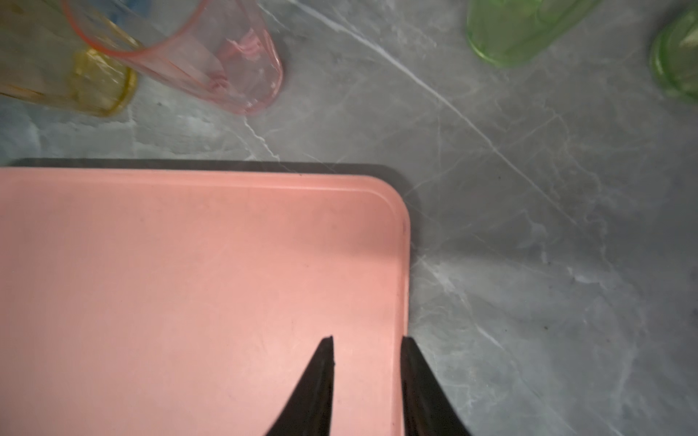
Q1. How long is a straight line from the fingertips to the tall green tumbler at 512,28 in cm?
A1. 18.0 cm

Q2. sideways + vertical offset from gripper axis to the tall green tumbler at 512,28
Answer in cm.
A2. 8.9 cm to the right, 11.2 cm up

